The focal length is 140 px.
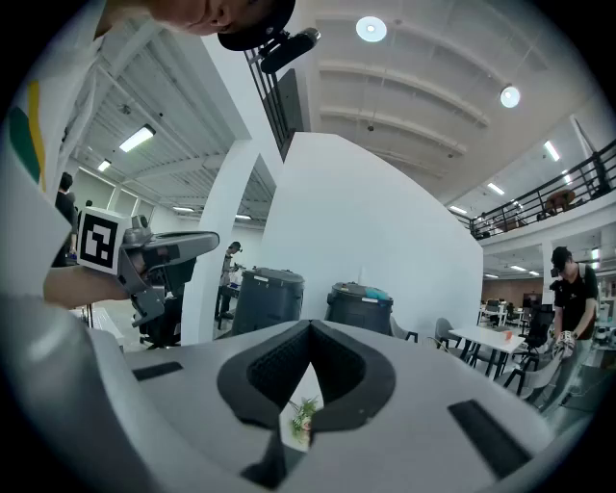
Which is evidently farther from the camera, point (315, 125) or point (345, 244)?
point (315, 125)

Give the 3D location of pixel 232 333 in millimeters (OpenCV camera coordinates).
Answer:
(-718, 794, 1144)

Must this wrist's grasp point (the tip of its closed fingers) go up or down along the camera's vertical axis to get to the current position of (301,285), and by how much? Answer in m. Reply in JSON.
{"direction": "down", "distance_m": 0.305}

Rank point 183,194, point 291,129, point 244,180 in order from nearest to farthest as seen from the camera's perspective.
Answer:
point 244,180 < point 291,129 < point 183,194

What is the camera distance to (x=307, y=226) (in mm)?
2021

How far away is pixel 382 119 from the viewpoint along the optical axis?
3.425 m

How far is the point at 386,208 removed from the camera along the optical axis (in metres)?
1.998

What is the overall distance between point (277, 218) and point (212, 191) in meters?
1.010

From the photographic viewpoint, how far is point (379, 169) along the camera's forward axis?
2111mm

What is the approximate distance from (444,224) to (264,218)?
410.9 centimetres

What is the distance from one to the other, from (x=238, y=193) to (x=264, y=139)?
799 mm

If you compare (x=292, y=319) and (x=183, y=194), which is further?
(x=183, y=194)

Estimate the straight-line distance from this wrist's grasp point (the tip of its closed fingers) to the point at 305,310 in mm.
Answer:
1882

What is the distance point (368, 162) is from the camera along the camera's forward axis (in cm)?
214.5

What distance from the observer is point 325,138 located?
2.284 m

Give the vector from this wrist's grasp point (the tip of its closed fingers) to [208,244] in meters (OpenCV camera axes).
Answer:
(-0.134, -0.059, 0.071)

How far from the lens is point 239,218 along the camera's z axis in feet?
13.713

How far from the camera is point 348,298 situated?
3.689 feet

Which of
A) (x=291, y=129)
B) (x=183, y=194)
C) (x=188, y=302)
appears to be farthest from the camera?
(x=183, y=194)

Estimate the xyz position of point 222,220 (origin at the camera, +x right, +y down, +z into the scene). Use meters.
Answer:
(-0.780, -0.251, 1.179)

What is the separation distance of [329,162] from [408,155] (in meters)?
4.666

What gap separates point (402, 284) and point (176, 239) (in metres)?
2.302

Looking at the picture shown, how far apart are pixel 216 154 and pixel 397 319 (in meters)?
3.729

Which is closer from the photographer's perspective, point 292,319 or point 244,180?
point 292,319

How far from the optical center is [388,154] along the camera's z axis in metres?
4.619

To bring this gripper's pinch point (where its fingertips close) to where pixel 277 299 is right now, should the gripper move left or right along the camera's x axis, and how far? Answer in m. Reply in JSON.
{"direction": "left", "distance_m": 0.262}

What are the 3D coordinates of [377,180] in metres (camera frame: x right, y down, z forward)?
(1.080, -1.076, 2.077)
